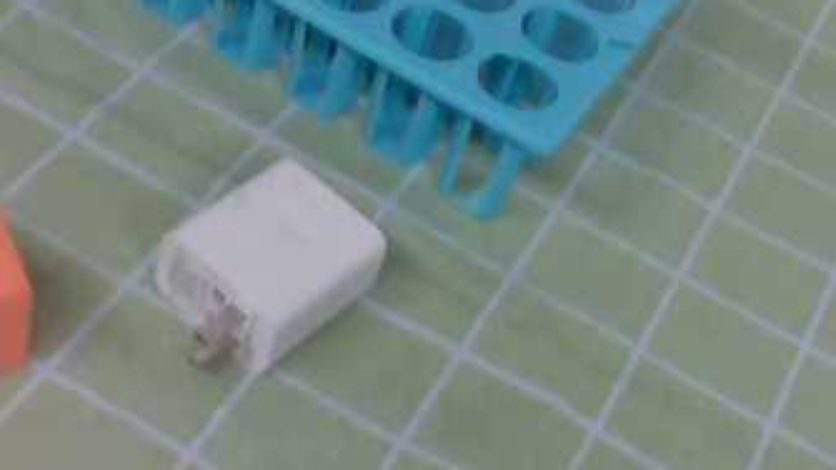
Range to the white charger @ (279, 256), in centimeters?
About 43.6 cm.
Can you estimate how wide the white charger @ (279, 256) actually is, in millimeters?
It's about 59 mm across.
